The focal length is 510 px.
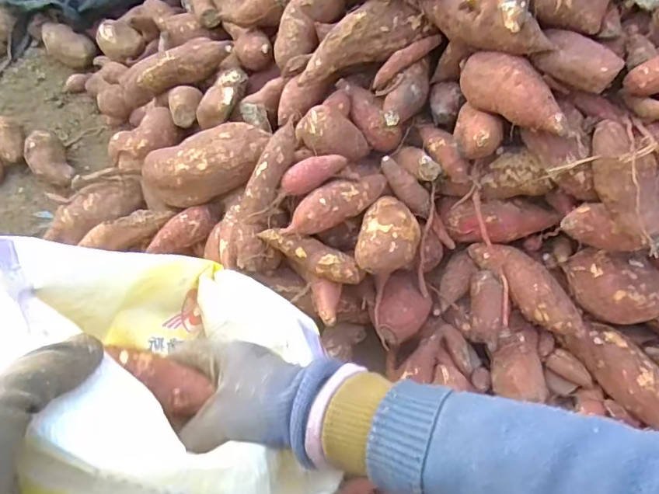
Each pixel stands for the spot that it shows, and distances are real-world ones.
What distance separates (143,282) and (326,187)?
0.229 m

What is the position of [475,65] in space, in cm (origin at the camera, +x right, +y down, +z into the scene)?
(16.0, -19.9, 56.1)

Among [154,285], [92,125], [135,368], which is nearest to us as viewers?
[135,368]

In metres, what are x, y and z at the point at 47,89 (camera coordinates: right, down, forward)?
(-0.588, -0.328, 1.068)

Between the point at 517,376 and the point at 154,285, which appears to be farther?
the point at 517,376

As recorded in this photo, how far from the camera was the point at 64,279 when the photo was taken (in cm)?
43.0

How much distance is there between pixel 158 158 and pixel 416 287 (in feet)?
1.260

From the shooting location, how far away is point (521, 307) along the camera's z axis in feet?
2.079

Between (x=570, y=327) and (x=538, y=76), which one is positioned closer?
(x=538, y=76)

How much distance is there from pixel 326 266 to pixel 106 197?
354mm

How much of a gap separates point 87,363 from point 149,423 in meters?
0.048

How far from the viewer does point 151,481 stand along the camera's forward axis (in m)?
0.267

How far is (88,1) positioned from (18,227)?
1.613 ft

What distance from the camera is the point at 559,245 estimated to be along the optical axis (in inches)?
26.11

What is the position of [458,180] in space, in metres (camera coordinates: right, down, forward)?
(0.161, -0.083, 0.641)

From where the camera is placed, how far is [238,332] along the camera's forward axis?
0.533 meters

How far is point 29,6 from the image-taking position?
3.424 ft

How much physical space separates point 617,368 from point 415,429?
0.445m

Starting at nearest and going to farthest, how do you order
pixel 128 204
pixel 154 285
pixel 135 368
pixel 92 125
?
pixel 135 368, pixel 154 285, pixel 128 204, pixel 92 125

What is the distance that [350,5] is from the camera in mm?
662

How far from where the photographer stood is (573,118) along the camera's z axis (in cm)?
54.0

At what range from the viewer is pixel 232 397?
1.154ft

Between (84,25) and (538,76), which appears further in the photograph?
(84,25)
